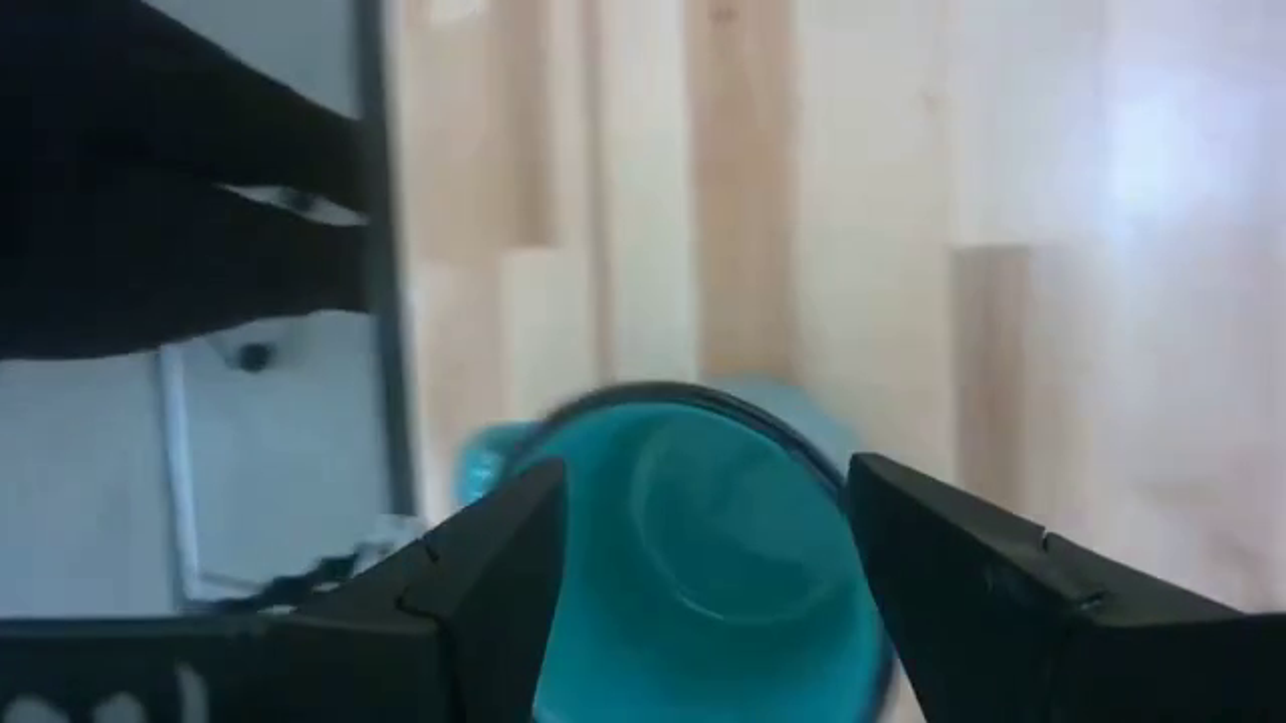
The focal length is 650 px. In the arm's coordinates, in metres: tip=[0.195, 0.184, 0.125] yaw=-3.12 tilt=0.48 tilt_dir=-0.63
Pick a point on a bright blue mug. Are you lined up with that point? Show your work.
Bright blue mug: at (716, 615)
Spot straight below the gripper: (763, 432)
Gap right in the picture: about -0.035 m
Gap up in the picture: about -0.087 m
Picture right, in the arm's axes = (cos(yaw), sin(yaw)) = (cos(-3.12), sin(-3.12)) = (-1.000, -0.022)
Picture up, in the arm's axes = (-sin(yaw), cos(yaw)) = (0.022, -1.000)
Move = gap right * picture right + gap up * picture up = -0.035 * (-1.000, -0.022) + (-0.087) * (0.022, -1.000) = (0.033, 0.088) m
Goal = tip + move = (0.195, 0.184) + (0.033, 0.088) = (0.228, 0.272) m
Length of the move = sqrt(0.033^2 + 0.088^2) = 0.094 m
Lined up (within 0.02 m)? 0.094 >= 0.02, so no
